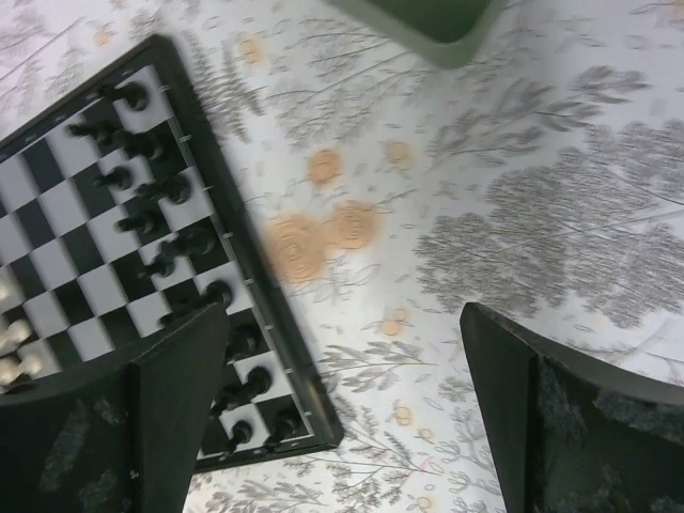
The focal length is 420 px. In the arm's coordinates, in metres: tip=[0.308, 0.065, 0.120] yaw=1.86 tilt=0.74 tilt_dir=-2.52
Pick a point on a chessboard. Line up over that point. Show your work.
Chessboard: pixel (126, 230)
Going straight down, the gripper lands at: (395, 261)
Error right in the image ~ -0.174 m
Error up in the image ~ 0.017 m
Image right, in the arm's axes = (cos(yaw), sin(yaw)) = (cos(1.86), sin(1.86)) = (-0.285, 0.958)
Image up, in the arm's axes = (-sin(yaw), cos(yaw)) = (-0.958, -0.285)
Move = error right * image right + error up * image up = -0.174 * (-0.285, 0.958) + 0.017 * (-0.958, -0.285) = (0.033, -0.172) m
Goal = tip + move = (0.308, 0.065) + (0.033, -0.172) = (0.341, -0.107) m
Length of the move = sqrt(0.033**2 + (-0.172)**2) = 0.175 m
Already lined up (within 0.02 m)? 0.175 >= 0.02, so no
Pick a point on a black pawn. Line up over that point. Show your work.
Black pawn: pixel (120, 179)
Going straight down, the gripper lands at: (395, 261)
Error right in the image ~ -0.175 m
Error up in the image ~ 0.051 m
Image right, in the arm's axes = (cos(yaw), sin(yaw)) = (cos(1.86), sin(1.86)) = (-0.285, 0.958)
Image up, in the arm's axes = (-sin(yaw), cos(yaw)) = (-0.958, -0.285)
Move = error right * image right + error up * image up = -0.175 * (-0.285, 0.958) + 0.051 * (-0.958, -0.285) = (0.001, -0.182) m
Goal = tip + move = (0.308, 0.065) + (0.001, -0.182) = (0.309, -0.117) m
Length of the move = sqrt(0.001**2 + (-0.182)**2) = 0.182 m
Already lined up (within 0.02 m)? 0.182 >= 0.02, so no
